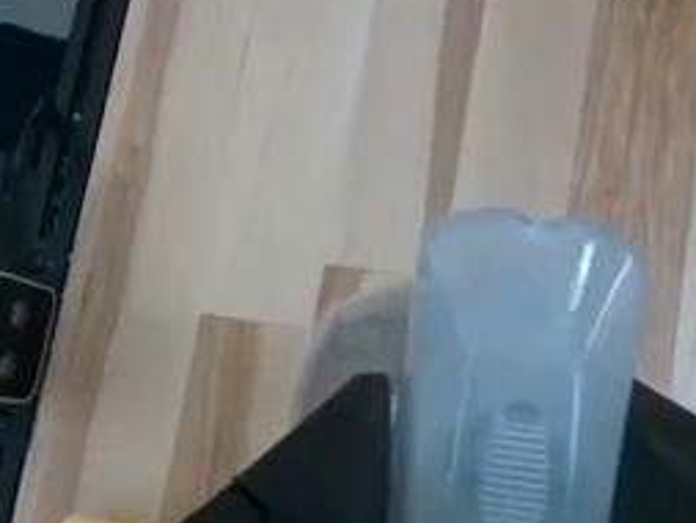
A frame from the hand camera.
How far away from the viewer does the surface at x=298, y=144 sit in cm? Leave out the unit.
34.8

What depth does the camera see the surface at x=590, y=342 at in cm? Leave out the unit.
8.5

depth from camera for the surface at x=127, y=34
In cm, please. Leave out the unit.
36.3

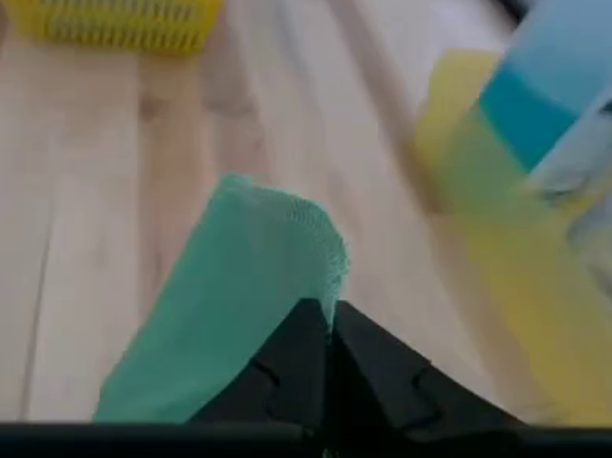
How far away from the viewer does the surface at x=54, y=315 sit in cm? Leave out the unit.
22.4

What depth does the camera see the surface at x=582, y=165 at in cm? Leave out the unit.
31.5

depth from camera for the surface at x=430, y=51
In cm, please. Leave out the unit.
48.8

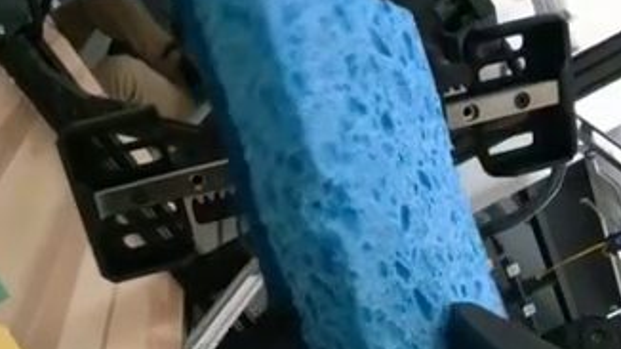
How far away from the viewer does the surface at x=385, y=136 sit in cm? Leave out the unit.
10.7

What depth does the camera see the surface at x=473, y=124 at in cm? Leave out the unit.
23.0

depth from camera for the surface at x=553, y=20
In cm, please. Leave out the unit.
22.1

